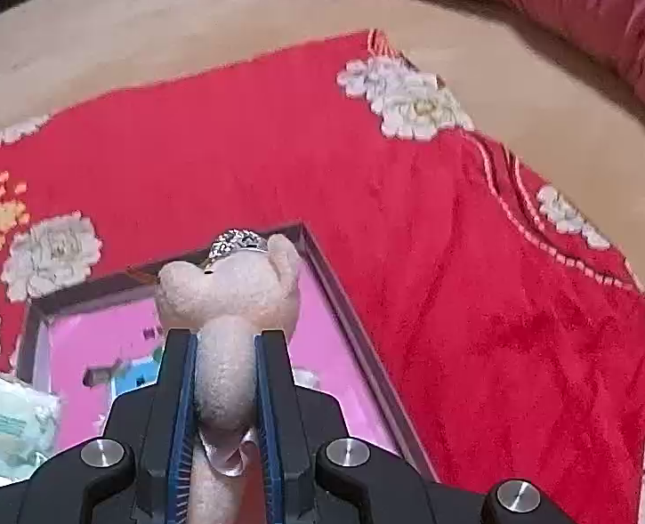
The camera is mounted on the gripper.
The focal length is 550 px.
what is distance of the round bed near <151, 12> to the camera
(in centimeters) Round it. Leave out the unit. 106
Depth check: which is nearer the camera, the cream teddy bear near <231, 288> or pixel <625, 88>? cream teddy bear near <231, 288>
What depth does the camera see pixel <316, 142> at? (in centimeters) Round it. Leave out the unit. 56
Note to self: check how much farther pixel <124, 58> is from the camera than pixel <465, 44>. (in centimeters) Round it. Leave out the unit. 15
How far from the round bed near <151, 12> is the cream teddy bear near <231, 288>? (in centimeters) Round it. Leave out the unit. 112
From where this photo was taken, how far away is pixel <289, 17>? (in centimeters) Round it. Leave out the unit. 89
